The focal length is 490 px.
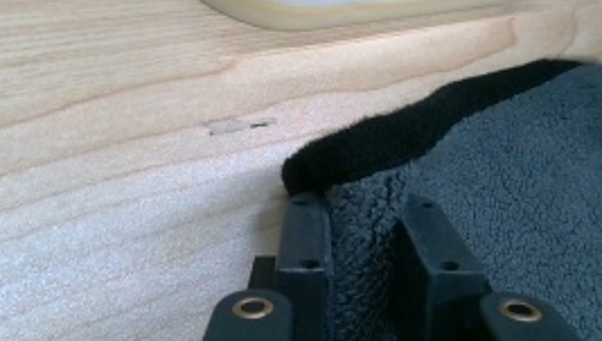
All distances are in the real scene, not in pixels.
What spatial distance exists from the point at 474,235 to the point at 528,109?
73mm

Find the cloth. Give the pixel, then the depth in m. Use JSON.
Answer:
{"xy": [555, 195], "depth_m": 0.152}

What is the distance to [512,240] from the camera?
0.13 metres

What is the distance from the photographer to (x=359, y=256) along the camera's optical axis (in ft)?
0.29

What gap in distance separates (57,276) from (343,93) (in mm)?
93

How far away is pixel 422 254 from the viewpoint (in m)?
0.08

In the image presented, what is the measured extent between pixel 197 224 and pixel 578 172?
12.9 centimetres

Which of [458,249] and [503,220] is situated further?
[503,220]

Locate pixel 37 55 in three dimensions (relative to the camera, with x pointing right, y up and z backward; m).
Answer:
(-0.063, 0.027, -0.119)

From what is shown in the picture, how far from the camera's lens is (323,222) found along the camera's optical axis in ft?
0.29

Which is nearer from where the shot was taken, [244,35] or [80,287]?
[80,287]

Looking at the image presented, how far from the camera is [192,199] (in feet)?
0.37

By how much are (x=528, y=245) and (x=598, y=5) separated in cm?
18.7

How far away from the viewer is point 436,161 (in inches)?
5.34

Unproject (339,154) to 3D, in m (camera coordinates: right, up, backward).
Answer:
(0.007, 0.003, -0.095)

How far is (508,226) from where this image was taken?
0.13 metres

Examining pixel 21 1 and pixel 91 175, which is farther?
pixel 21 1

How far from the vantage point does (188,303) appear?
0.323ft
